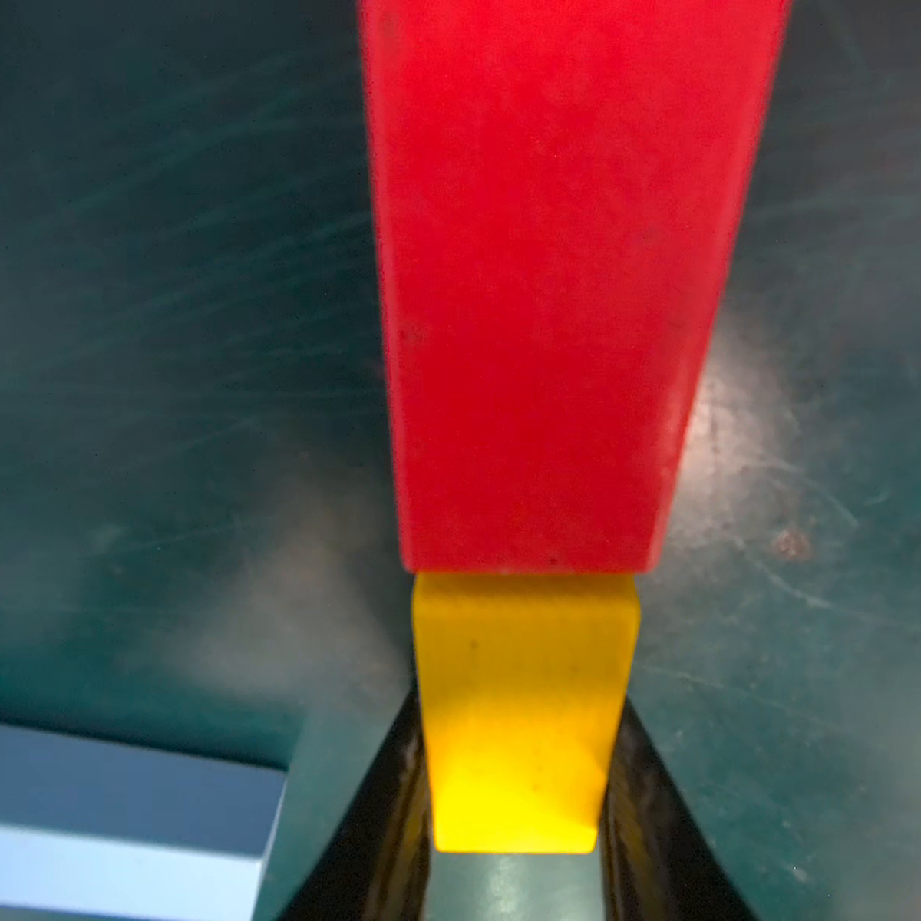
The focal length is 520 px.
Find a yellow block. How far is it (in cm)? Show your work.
Location: (517, 701)
Opposite edges: (421, 713), (621, 715)
Size in pixels = sqrt((621 - 421)^2 + (715 - 713)^2) = 200 px
Real size ≈ 2.7 cm
Distance from the camera = focal length * real size / size in pixels = 520 * 2.7 / 200 = 7.0 cm
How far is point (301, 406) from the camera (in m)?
0.065
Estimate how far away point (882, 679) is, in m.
0.093
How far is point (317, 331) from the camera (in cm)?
6.1
